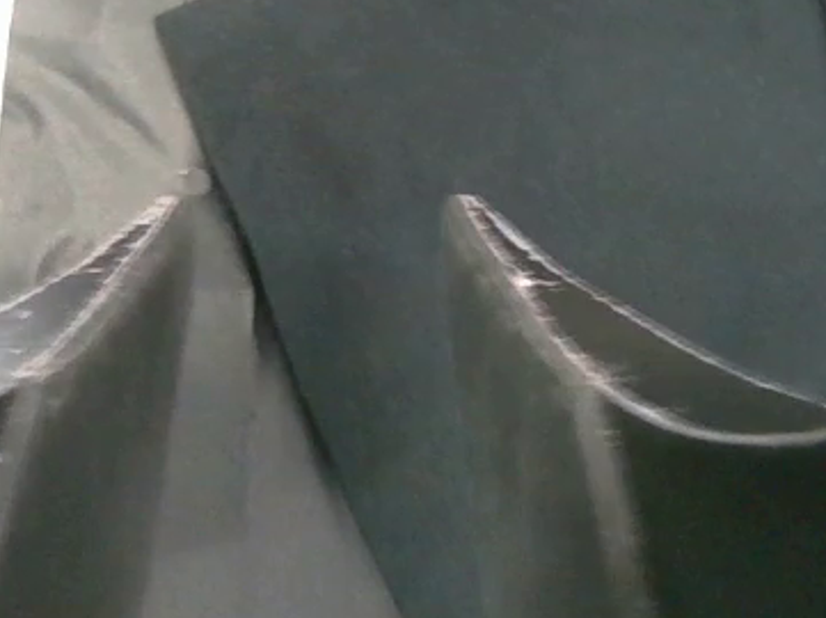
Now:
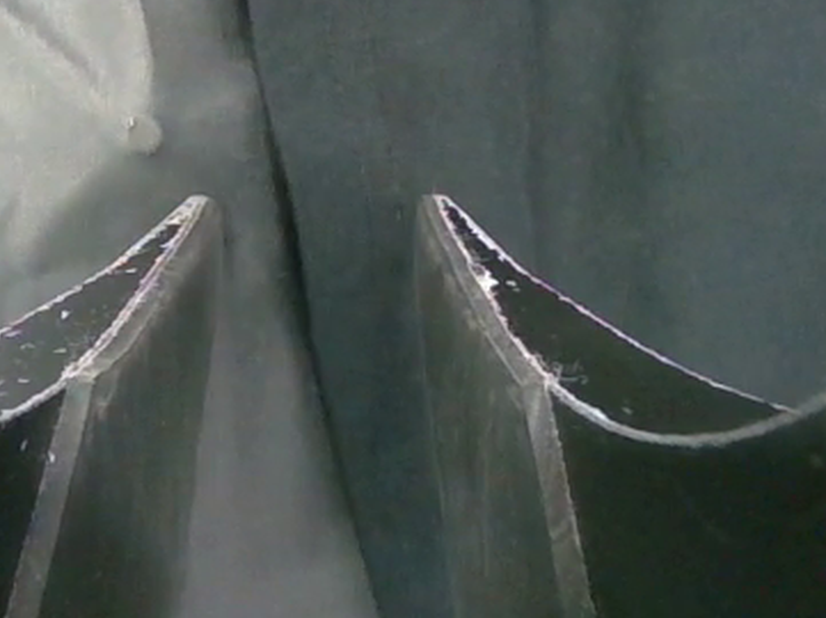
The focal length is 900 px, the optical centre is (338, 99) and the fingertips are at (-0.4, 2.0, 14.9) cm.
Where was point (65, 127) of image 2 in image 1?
[130, 178]
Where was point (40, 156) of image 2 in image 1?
[111, 203]
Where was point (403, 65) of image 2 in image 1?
[367, 120]
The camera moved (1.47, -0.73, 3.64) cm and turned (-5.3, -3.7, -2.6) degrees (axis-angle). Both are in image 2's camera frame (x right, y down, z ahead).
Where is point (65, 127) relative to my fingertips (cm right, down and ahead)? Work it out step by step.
In image 1: (130, 178)
Lens distortion: small
With the camera's turn undone = (130, 178) rotated by (5.3, 3.7, 2.6) degrees = (190, 86)
Disparity in x = 190 − 65 = 125 px
Pixels from centre = 190 − 338 = -148 px
Depth = (focal length × move right − pixels from centre × move ahead) / disparity = (900 × 1.47 − (-148) × 3.64) / 125 = (1323 − (-538.72)) / 125 = 1861.72 / 125 = 14.9 cm
Right of the camera = (x − centre x) × depth / focal length = (65 − 338) × 14.9 / 900 = -4.5 cm
Down from the camera = (y − centre y) × depth / focal length = (127 − 99) × 14.9 / 900 = 0.5 cm
Offset = (right, down, depth) − fingertips = (-4.5, 0.5, 14.9) − (-0.4, 2.0, 14.9) = (-4.1, -1.5, 0.0) cm
Between the fingers? maybe
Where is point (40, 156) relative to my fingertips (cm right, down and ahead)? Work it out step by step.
In image 1: (111, 203)
Lens distortion: small
With the camera's turn undone = (111, 203) rotated by (5.3, 3.7, 2.6) degrees = (171, 110)
Disparity in x = 171 − 40 = 131 px
Pixels from centre = 171 − 338 = -167 px
Depth = (focal length × move right − pixels from centre × move ahead) / disparity = (900 × 1.47 − (-167) × 3.64) / 131 = (1323 − (-607.88)) / 131 = 1930.88 / 131 = 14.7 cm
Right of the camera = (x − centre x) × depth / focal length = (40 − 338) × 14.7 / 900 = -4.9 cm
Down from the camera = (y − centre y) × depth / focal length = (156 − 99) × 14.7 / 900 = 0.9 cm
Offset = (right, down, depth) − fingertips = (-4.9, 0.9, 14.7) − (-0.4, 2.0, 14.9) = (-4.5, -1.1, -0.2) cm
Between the fingers? maybe
